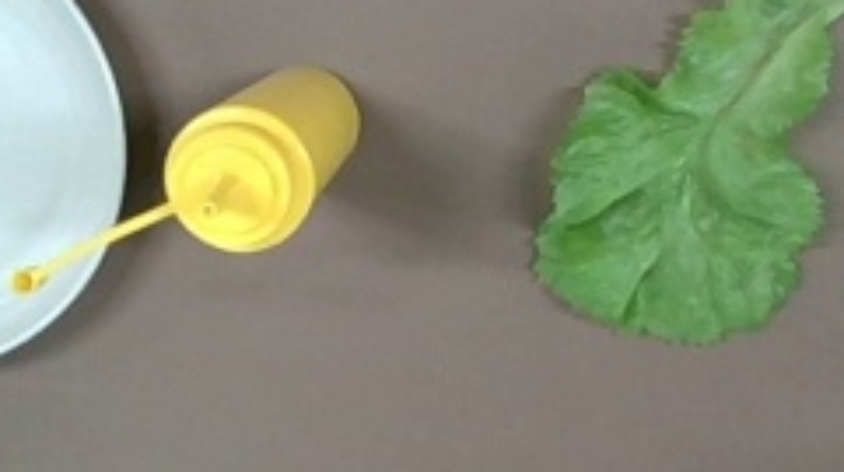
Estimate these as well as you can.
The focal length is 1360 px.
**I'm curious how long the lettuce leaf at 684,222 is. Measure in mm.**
Roughly 142 mm

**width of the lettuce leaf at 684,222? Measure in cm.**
Roughly 9.7 cm

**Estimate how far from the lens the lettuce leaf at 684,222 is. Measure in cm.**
Roughly 56.5 cm

